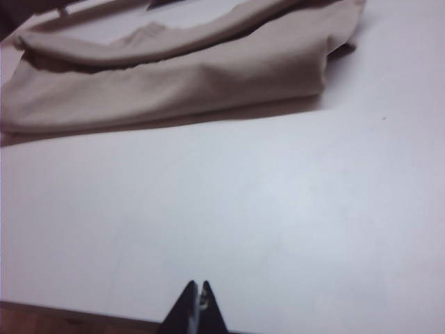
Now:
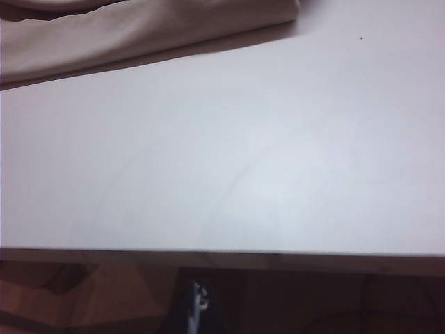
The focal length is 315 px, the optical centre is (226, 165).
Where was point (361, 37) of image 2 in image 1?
[384, 118]
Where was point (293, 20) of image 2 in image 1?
[318, 94]
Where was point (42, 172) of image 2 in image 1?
[79, 230]
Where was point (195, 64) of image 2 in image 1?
[225, 130]
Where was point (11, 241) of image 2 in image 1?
[48, 300]
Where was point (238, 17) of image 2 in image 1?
[266, 90]
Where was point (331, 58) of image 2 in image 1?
[355, 137]
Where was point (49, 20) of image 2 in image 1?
[90, 74]
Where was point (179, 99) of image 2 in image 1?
[209, 165]
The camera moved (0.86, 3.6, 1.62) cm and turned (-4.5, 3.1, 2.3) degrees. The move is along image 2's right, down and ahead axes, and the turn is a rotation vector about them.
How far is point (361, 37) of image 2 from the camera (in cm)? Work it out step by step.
Match in image 1: (384, 118)
Lens distortion: small
Without the rotation = (384, 118) rotated by (4.5, -3.1, -2.3) degrees = (363, 88)
Disparity in y = 88 - 37 = 51 px
Pixels from centre = 88 - 165 = -77 px
Depth = (focal length * move down - pixels from centre * move ahead) / disparity = (315 * 3.6 - (-77) * 1.62) / 51 = (1134 - (-124.74)) / 51 = 1258.74 / 51 = 24.7 cm
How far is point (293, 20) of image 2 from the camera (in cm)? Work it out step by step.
Match in image 1: (318, 94)
Lens distortion: small
Without the rotation = (318, 94) rotated by (4.5, -3.1, -2.3) degrees = (298, 65)
Disparity in y = 65 - 20 = 45 px
Pixels from centre = 65 - 165 = -100 px
Depth = (focal length * move down - pixels from centre * move ahead) / disparity = (315 * 3.6 - (-100) * 1.62) / 45 = (1134 - (-162)) / 45 = 1296 / 45 = 28.8 cm
